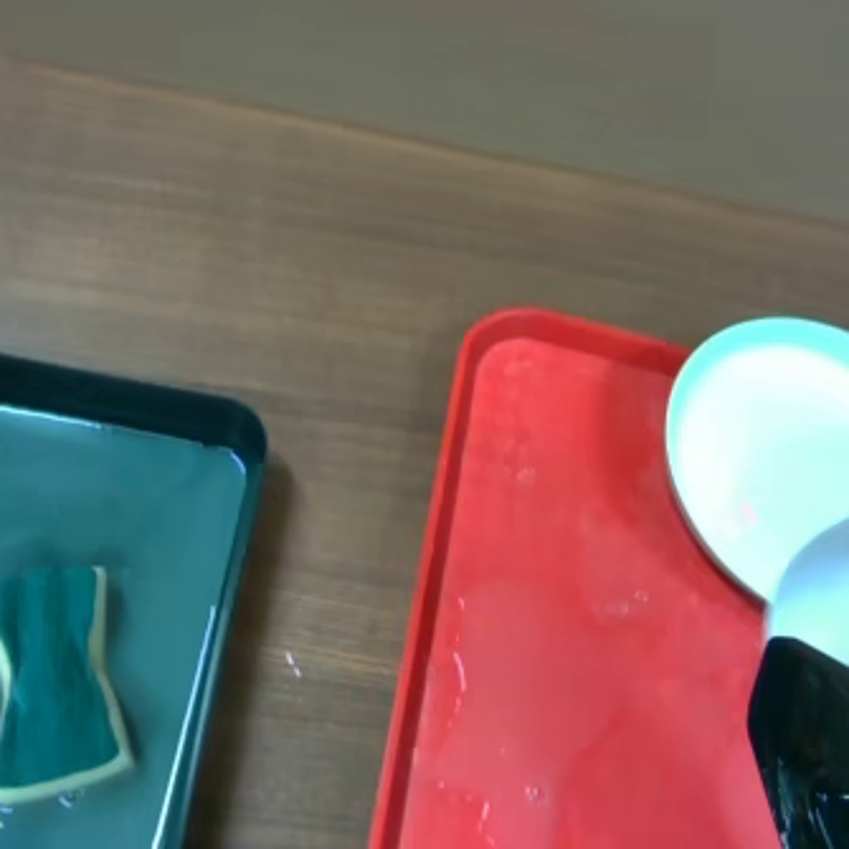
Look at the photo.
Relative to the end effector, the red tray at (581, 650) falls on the right.
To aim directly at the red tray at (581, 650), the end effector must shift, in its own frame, down.
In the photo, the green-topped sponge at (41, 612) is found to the left of the gripper.
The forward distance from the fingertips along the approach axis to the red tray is 24cm.
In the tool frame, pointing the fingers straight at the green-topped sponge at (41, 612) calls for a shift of 13cm left and 17cm down.
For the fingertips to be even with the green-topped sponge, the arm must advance 21cm.
